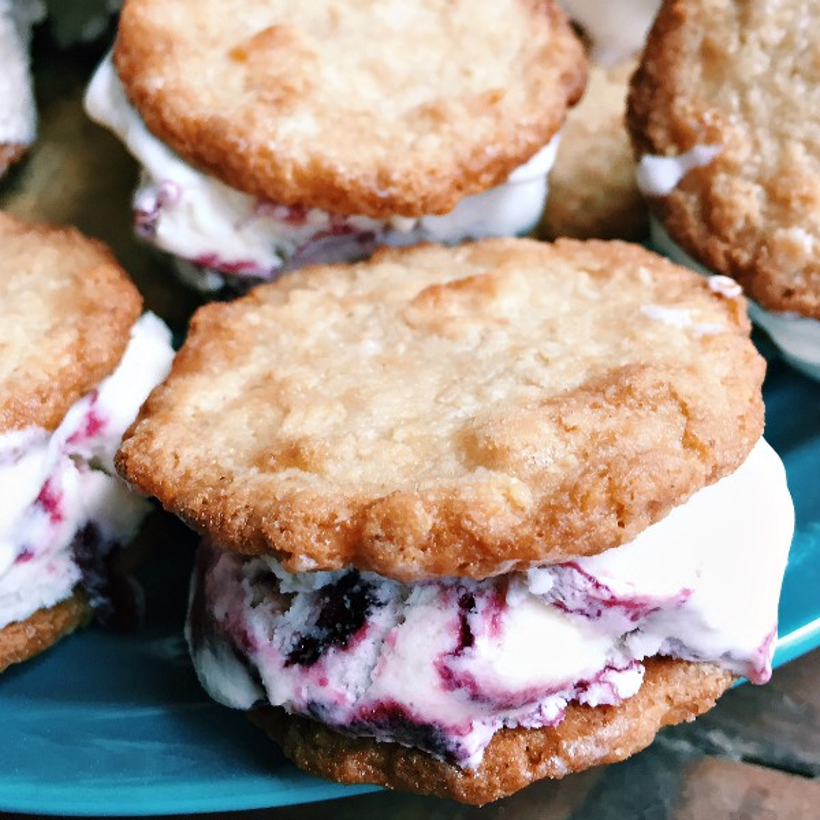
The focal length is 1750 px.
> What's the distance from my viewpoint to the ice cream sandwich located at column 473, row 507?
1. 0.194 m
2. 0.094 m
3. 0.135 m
1
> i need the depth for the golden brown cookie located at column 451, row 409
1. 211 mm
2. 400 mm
1
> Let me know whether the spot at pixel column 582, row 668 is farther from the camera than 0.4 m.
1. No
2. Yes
1
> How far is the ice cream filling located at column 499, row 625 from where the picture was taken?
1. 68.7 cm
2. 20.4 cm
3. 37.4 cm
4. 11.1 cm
2
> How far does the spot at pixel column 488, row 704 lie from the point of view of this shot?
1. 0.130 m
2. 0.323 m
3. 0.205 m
3
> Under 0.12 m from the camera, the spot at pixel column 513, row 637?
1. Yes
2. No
2
